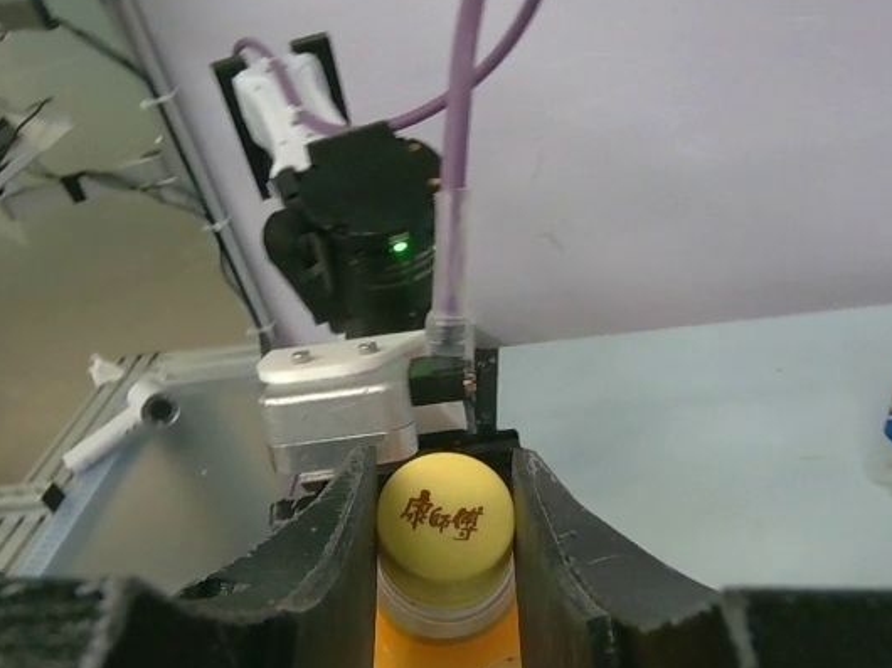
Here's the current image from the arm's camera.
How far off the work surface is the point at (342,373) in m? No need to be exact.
0.41
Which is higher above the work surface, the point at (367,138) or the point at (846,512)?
point at (367,138)
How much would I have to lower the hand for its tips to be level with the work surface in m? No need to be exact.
0.41
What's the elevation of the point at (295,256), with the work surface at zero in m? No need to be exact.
0.41
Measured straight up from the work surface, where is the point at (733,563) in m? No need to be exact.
0.00
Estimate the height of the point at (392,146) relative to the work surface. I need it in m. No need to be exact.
0.44
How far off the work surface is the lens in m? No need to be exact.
0.51
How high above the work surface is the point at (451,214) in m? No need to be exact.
0.44
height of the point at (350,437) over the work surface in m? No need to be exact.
0.40
